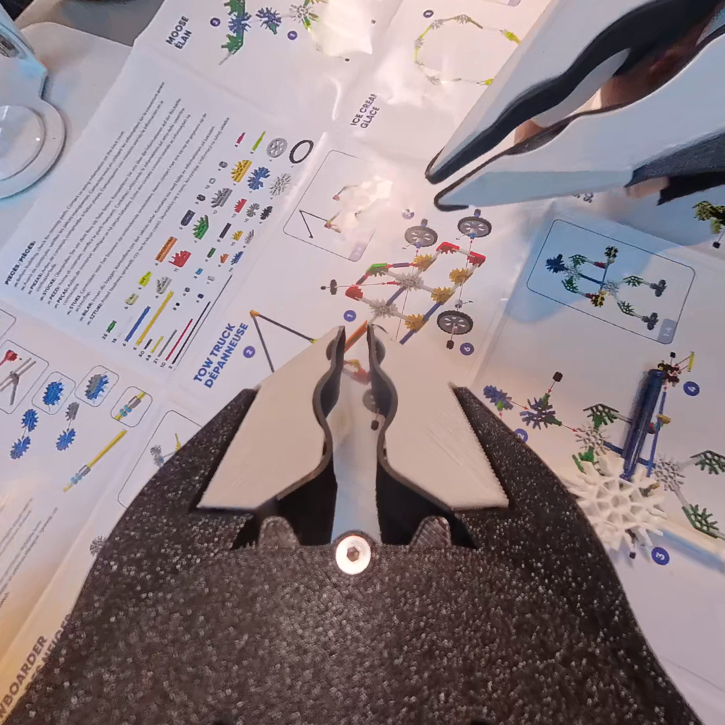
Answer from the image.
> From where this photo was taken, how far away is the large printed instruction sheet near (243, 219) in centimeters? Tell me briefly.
Roughly 19.0 cm.
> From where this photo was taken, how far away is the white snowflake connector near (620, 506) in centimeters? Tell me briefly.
Roughly 13.4 cm.
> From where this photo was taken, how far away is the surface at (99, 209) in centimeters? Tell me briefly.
Roughly 19.5 cm.
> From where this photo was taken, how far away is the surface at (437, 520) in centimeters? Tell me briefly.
Roughly 6.0 cm.
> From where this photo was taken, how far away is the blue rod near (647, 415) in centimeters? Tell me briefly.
Roughly 13.8 cm.
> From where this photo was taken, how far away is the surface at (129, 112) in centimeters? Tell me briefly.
Roughly 20.3 cm.
